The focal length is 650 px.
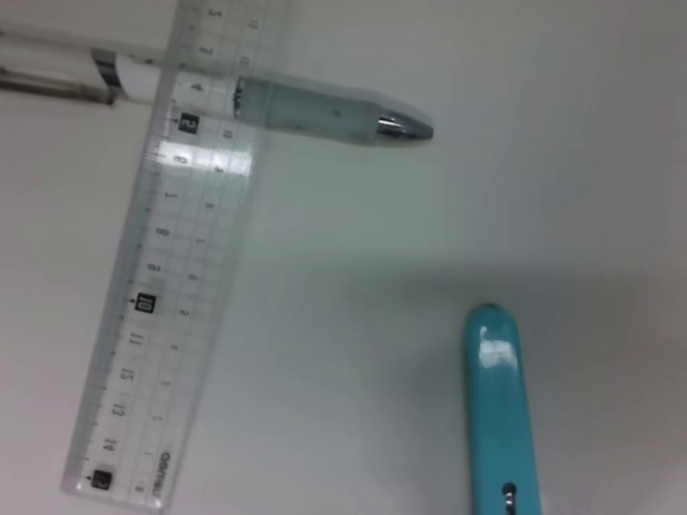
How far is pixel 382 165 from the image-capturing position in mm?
193

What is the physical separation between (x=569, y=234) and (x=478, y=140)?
3.9 cm

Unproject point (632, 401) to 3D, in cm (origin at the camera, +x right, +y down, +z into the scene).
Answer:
(8.3, 4.2, 19.4)

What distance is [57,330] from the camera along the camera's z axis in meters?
0.186

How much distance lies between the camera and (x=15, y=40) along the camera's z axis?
0.611ft

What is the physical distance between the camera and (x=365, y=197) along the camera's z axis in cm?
19.3

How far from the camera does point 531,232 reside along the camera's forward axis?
0.195 metres

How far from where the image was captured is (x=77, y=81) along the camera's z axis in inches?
7.30

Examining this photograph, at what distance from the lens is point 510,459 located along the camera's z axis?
0.180 m

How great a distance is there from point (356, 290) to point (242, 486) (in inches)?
2.56

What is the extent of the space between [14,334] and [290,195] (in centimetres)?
8.7

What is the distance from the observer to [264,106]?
18.9 cm

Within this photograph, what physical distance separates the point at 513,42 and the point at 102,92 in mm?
121

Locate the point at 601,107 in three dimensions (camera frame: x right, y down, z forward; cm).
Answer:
(7.5, -4.6, 19.7)

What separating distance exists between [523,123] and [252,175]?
0.082 m

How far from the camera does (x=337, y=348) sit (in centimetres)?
19.0

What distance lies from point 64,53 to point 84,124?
0.067 feet

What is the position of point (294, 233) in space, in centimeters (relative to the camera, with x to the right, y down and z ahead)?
(-1.7, -0.8, 19.1)
